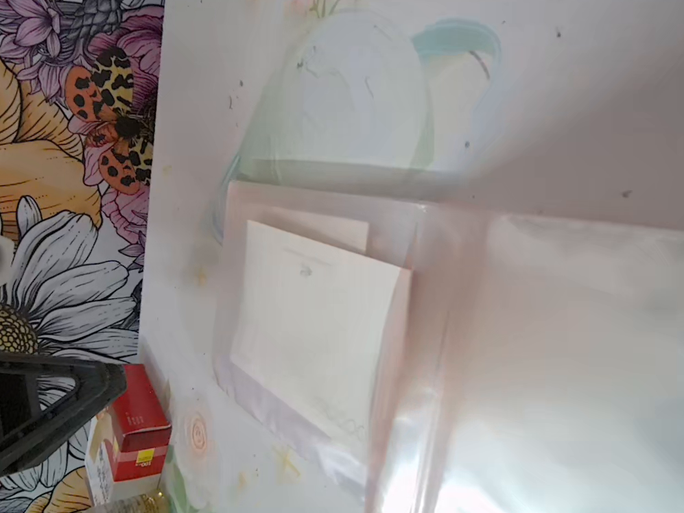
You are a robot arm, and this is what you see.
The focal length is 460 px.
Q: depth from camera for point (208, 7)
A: Close to 44 cm.
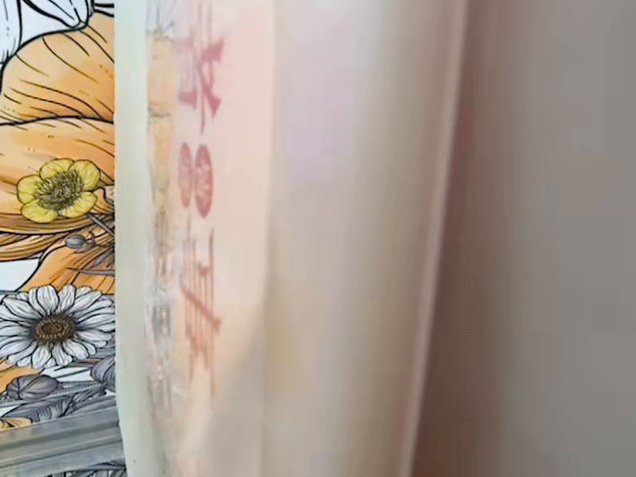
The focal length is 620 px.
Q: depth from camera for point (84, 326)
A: Close to 55 cm.
